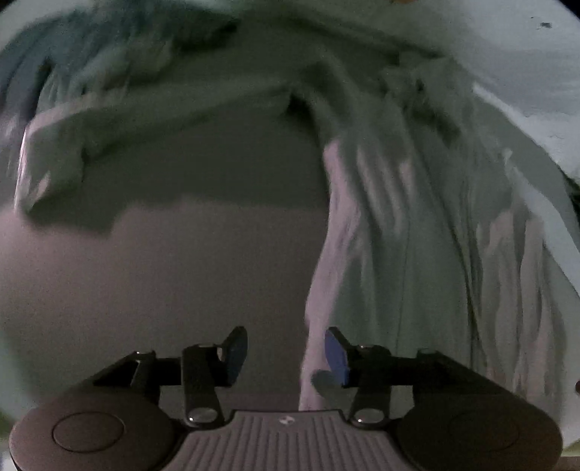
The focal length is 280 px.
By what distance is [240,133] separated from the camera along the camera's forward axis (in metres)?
0.290

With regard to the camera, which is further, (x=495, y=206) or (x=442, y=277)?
(x=495, y=206)

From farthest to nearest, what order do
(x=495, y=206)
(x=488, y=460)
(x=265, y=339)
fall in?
(x=495, y=206) > (x=265, y=339) > (x=488, y=460)

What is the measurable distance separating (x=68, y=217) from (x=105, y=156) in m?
0.080

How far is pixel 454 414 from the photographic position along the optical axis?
0.161 feet

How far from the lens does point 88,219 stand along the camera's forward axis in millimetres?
215

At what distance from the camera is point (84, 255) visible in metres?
0.199

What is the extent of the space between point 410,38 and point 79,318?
0.639 meters

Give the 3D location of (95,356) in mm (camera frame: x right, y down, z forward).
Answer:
(-151, 90, 164)

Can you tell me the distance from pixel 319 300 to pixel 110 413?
178mm

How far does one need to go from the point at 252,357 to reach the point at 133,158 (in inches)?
9.01

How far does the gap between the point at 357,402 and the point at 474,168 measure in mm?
416

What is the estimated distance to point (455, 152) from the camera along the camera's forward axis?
0.354m

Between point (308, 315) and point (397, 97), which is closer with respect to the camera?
point (308, 315)

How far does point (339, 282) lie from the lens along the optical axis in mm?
218

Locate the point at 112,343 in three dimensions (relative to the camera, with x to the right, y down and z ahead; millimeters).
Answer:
(-136, 80, 172)

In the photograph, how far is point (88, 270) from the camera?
194mm

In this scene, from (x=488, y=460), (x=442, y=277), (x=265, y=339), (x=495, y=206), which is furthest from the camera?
(x=495, y=206)

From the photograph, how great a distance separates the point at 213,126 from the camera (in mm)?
290

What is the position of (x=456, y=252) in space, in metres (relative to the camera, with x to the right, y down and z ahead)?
(0.182, 0.015, 0.268)

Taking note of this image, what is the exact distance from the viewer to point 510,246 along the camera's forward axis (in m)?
0.294

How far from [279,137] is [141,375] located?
10.78 inches
